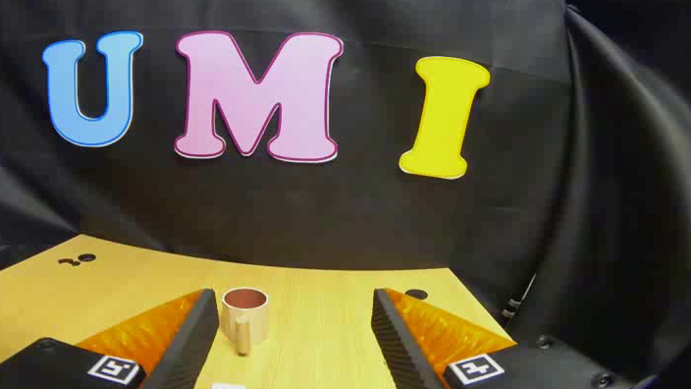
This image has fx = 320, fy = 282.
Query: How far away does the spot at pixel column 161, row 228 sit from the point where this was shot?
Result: 73.1 cm
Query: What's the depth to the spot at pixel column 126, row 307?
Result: 48.6 cm
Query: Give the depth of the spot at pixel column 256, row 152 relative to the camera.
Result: 64.5 cm
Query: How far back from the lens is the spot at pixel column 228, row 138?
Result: 62.4 cm
